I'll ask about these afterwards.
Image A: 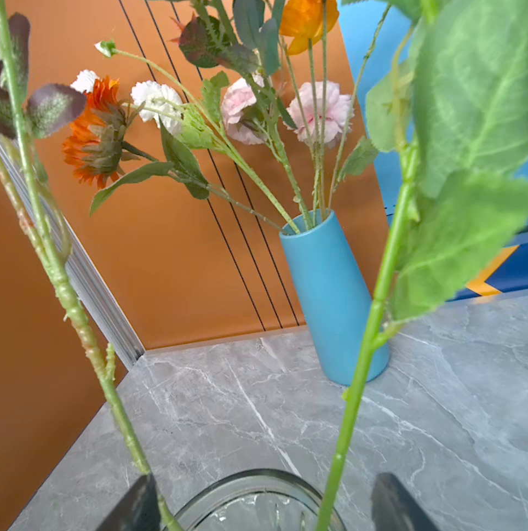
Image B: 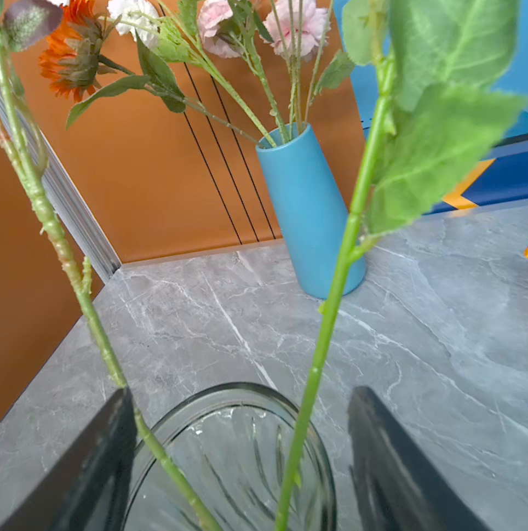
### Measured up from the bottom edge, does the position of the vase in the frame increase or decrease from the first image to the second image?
increase

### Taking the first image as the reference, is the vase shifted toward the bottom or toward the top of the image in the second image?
toward the top

